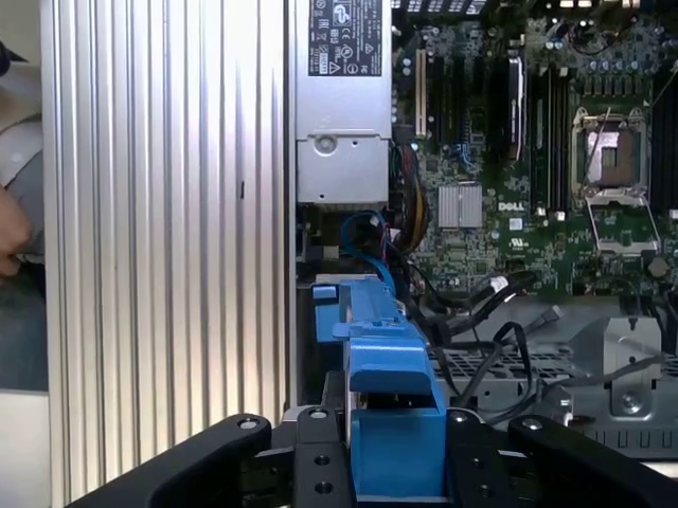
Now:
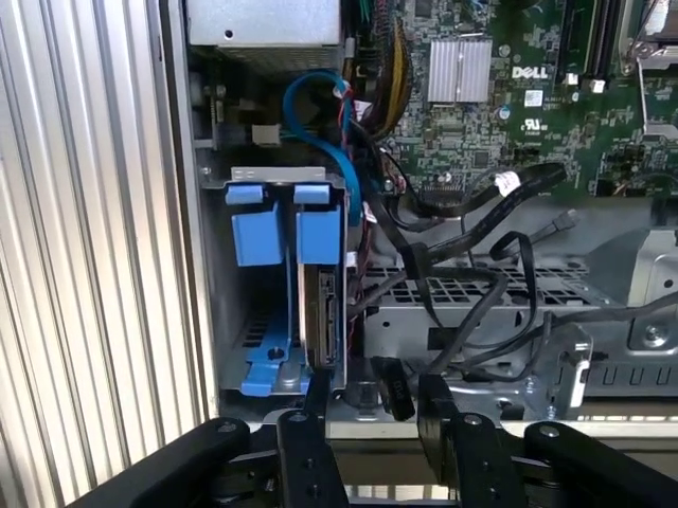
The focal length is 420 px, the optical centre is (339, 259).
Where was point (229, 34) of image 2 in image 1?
[322, 196]
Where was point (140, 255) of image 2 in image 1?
[211, 344]
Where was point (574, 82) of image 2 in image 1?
[543, 213]
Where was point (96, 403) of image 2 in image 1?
hidden
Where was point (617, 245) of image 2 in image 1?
[590, 330]
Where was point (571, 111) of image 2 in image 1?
[544, 233]
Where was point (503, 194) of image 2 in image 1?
[496, 291]
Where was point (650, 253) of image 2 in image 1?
[614, 335]
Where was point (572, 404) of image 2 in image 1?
hidden
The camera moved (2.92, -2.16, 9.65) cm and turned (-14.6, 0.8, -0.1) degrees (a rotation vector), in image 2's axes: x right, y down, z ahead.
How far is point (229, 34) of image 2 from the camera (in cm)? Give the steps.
In image 1: (322, 196)
Lens distortion: small
With the camera's turn undone = (322, 196) rotated by (14.6, -0.8, 0.1) degrees = (315, 79)
Disparity in x = 315 - 229 = 86 px
Pixels from centre = 315 - 339 = -24 px
Depth = (focal length * move right - pixels from centre * move ahead) / disparity = (420 * 2.92 - (-24) * 9.65) / 86 = (1226.4 - (-231.6)) / 86 = 1458 / 86 = 17.0 cm
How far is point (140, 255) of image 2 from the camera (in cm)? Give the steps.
In image 1: (211, 344)
Lens distortion: small
With the camera's turn undone = (211, 344) rotated by (14.6, -0.8, 0.1) degrees = (207, 236)
Disparity in x = 207 - 140 = 67 px
Pixels from centre = 207 - 339 = -132 px
Depth = (focal length * move right - pixels from centre * move ahead) / disparity = (420 * 2.92 - (-132) * 9.65) / 67 = (1226.4 - (-1273.8)) / 67 = 2500.2 / 67 = 37.3 cm
